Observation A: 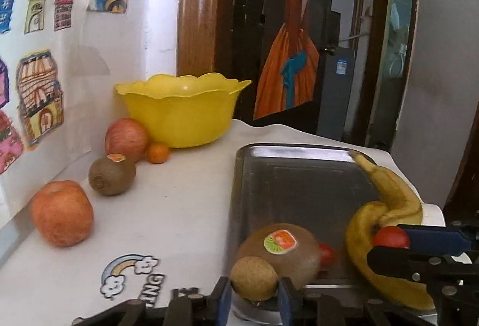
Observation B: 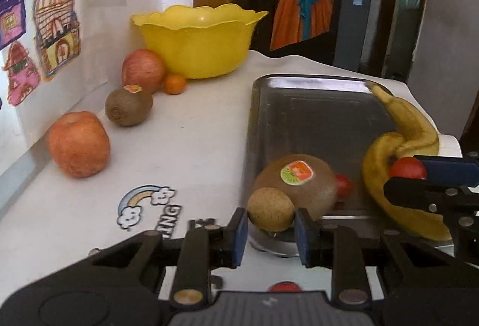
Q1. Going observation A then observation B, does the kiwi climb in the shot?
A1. yes

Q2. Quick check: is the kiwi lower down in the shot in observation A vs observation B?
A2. yes

